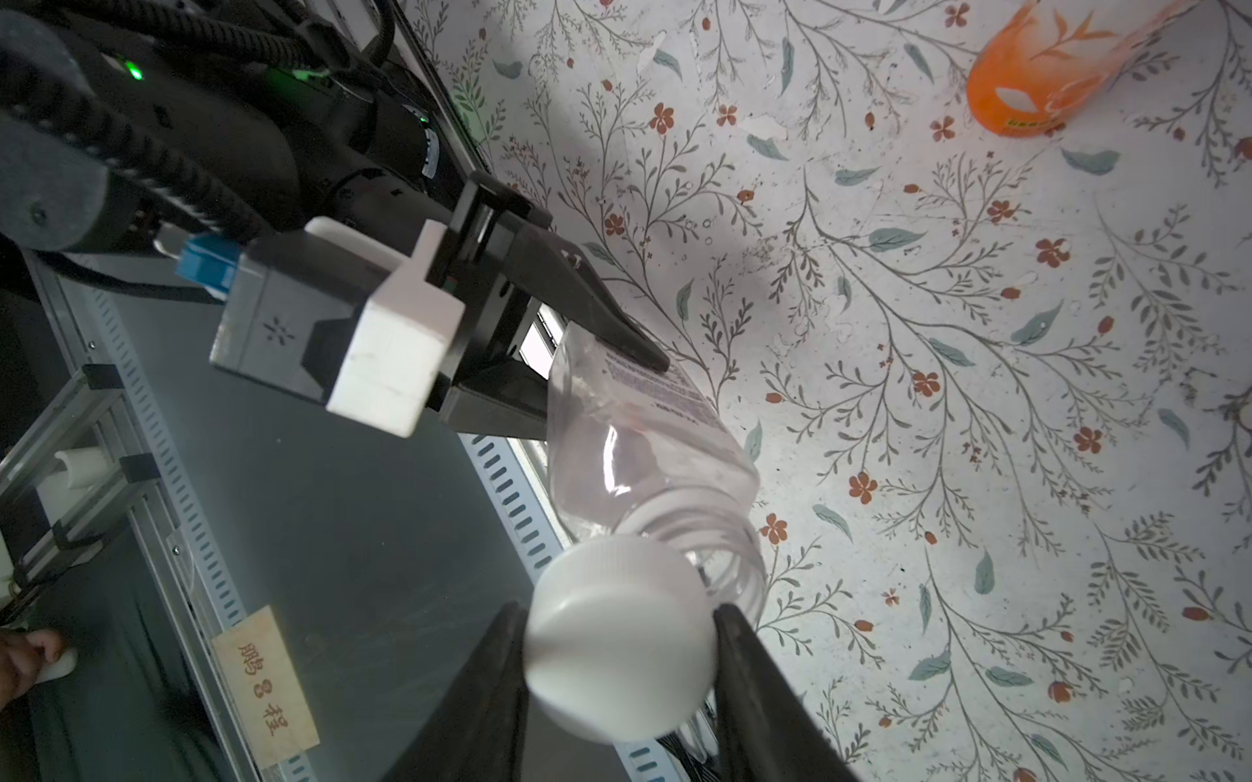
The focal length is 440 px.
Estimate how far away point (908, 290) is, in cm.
27.8
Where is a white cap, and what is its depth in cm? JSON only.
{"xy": [619, 650], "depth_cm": 8.0}
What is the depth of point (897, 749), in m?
0.291
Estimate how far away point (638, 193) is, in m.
0.326
